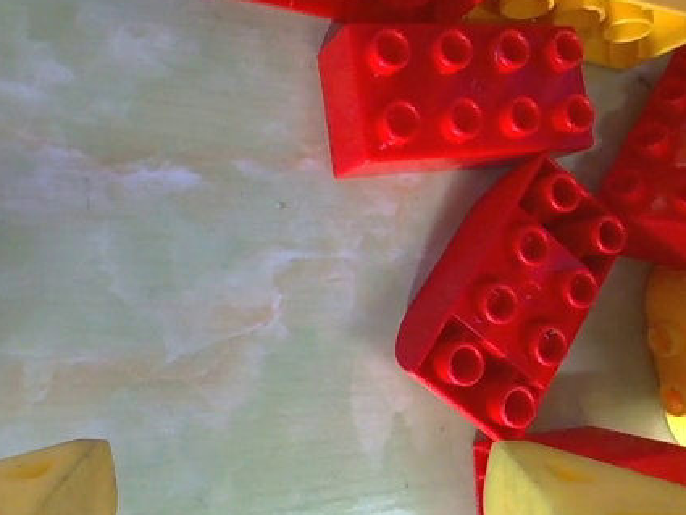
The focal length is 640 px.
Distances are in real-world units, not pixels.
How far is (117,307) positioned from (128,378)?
1.5cm

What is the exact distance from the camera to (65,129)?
5.16 inches

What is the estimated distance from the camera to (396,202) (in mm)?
161

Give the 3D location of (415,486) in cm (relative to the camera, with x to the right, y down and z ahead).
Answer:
(1.7, 5.5, 15.7)

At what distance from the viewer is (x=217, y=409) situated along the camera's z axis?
139 mm

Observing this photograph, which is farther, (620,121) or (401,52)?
(620,121)

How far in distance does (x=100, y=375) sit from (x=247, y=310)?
3.5cm

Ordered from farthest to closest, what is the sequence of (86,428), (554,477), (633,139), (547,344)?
1. (633,139)
2. (547,344)
3. (86,428)
4. (554,477)

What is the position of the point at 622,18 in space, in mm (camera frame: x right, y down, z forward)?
(70, -60, 163)

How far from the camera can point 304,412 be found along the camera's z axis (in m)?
0.15

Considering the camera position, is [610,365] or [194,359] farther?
[610,365]

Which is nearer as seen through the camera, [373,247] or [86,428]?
[86,428]

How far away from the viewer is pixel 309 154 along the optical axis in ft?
0.50

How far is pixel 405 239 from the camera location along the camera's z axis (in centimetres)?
16.1

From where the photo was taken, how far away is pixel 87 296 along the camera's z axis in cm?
13.1

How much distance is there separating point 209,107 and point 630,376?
0.449ft

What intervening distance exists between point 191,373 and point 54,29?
8.1 centimetres

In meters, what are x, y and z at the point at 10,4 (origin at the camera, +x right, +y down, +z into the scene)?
(-0.072, -0.055, 0.129)

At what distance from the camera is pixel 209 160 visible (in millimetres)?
143

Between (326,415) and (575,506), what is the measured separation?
0.08m

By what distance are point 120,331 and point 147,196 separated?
1.18 inches

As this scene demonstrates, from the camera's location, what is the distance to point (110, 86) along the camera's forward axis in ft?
0.45

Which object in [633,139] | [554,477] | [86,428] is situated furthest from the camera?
[633,139]
